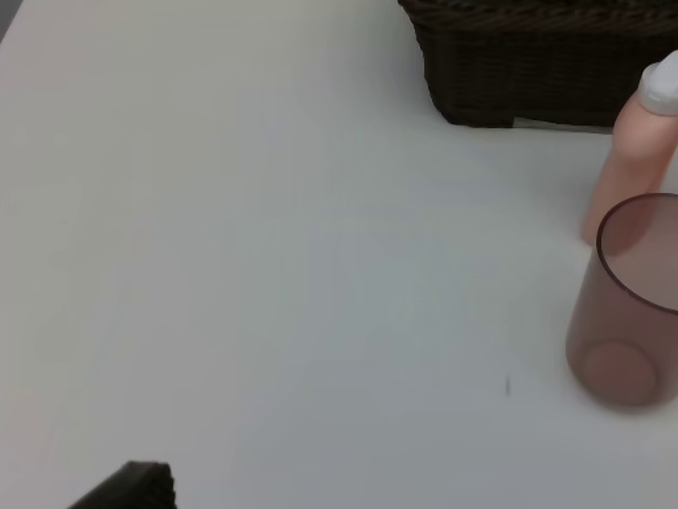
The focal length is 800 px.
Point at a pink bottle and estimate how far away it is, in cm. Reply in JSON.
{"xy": [653, 119], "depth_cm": 40.2}
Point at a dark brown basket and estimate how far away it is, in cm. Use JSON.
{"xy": [542, 42], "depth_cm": 45.6}
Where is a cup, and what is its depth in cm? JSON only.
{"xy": [672, 274], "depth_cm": 37.9}
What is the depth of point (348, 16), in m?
0.587
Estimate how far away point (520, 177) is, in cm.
50.5
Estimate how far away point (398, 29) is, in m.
0.581
